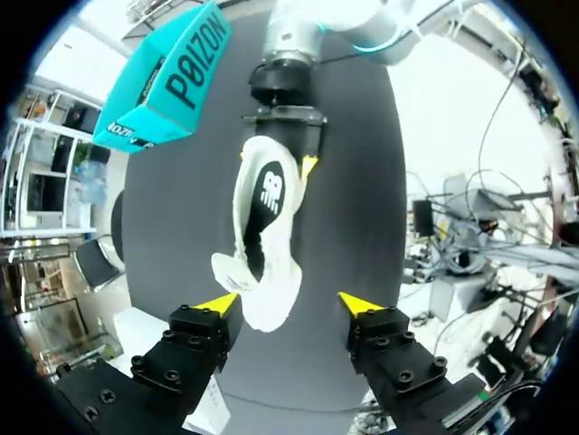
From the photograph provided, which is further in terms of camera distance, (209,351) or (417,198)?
(417,198)

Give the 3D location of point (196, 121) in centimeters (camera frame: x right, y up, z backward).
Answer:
(-20.7, 22.2, -34.4)

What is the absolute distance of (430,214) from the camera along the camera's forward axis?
831 mm

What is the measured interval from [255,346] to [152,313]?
0.316 meters

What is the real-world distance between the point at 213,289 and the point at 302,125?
35.8cm

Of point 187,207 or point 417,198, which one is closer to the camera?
point 187,207

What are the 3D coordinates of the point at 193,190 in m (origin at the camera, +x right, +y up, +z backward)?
(-0.198, 0.064, -0.352)

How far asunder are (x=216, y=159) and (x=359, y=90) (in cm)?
31.8

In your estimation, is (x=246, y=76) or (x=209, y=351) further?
(x=246, y=76)

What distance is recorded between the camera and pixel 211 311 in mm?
86

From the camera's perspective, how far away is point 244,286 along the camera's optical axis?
25.0 cm

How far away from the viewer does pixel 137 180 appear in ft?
1.275

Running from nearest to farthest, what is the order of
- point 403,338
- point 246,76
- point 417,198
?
point 403,338 → point 246,76 → point 417,198

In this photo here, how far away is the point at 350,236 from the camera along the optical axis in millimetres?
302

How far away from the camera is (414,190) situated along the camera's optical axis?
877 mm

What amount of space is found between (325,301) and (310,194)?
0.185m

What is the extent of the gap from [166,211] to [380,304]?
47.8 cm

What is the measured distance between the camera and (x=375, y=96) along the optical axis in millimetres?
290

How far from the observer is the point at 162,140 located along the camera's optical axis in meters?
0.349

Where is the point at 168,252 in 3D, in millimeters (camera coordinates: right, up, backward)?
(-275, -68, -366)

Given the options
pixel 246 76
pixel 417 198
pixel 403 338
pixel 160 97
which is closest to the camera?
pixel 403 338

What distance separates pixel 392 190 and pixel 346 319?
26.6 centimetres

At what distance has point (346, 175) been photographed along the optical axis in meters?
0.302
